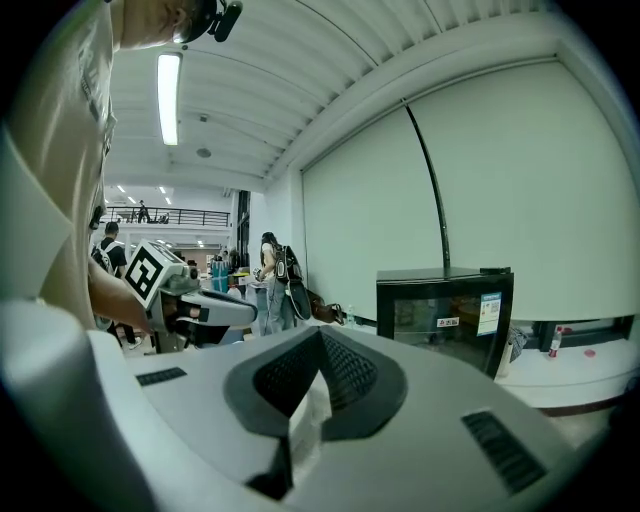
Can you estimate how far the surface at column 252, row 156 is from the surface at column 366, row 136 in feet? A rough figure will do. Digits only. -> 6
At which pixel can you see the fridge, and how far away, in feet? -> column 444, row 309, 1 ft
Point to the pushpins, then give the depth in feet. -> can't see any pushpins
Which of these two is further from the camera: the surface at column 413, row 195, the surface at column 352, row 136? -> surface at column 352, row 136
